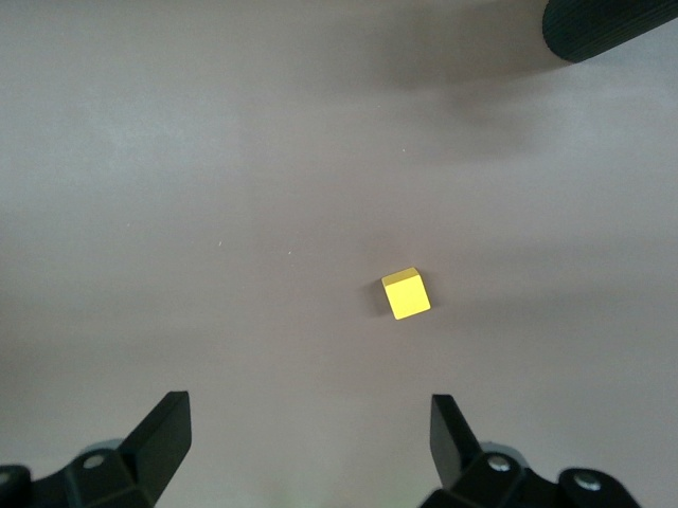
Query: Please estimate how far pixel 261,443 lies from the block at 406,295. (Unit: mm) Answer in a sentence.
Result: Going straight from pixel 261,443 to the block at 406,295 covers 333 mm.
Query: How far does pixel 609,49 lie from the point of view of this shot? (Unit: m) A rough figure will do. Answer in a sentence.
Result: The range from the camera to pixel 609,49 is 0.48 m.
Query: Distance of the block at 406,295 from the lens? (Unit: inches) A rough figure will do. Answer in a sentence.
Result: Seen from the camera, the block at 406,295 lies at a depth of 21 in.
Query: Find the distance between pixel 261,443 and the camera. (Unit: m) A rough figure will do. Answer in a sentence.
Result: Pixel 261,443 appears at a camera distance of 0.63 m.
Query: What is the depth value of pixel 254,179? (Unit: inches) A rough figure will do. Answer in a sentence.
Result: The camera sees pixel 254,179 at a depth of 22 in.
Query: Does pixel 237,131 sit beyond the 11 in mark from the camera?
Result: yes
